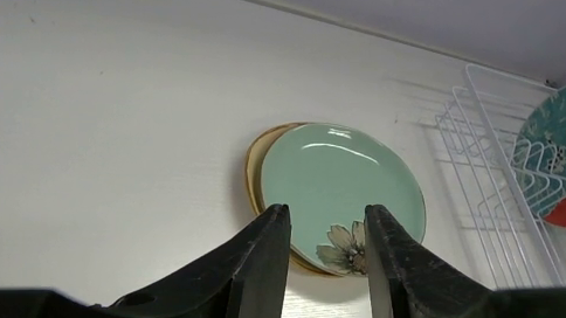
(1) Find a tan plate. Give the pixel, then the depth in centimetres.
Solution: (253, 181), 46.3 cm
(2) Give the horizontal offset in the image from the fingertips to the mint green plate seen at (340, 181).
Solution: Right: 0.3 cm.
